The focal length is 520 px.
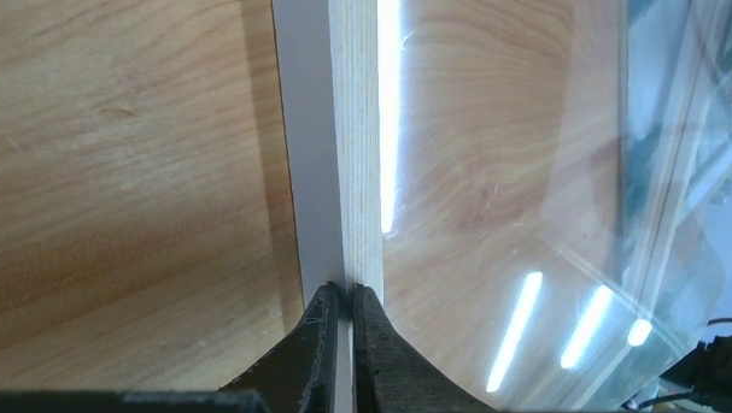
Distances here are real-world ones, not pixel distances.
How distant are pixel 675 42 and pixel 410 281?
0.899 feet

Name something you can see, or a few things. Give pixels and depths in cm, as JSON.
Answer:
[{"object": "rail", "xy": [353, 123], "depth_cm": 13.0}]

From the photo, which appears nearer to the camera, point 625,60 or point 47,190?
point 47,190

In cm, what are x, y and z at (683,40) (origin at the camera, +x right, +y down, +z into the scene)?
(20.8, -10.9, 35.4)

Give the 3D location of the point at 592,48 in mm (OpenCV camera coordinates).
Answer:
(120, -84, 285)

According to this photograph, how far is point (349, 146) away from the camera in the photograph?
0.130m

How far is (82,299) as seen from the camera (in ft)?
0.355

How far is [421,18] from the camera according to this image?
6.70 inches

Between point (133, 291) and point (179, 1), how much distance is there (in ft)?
0.211

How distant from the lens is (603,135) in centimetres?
33.4

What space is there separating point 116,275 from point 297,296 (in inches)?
2.33

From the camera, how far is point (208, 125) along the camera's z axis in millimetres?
121

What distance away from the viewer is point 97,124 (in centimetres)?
10.2

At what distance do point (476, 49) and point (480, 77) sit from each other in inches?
0.44

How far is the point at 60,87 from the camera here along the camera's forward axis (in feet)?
0.314

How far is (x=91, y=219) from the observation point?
10.6 centimetres

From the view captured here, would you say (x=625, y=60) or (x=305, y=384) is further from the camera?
(x=625, y=60)

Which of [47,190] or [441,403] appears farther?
[47,190]
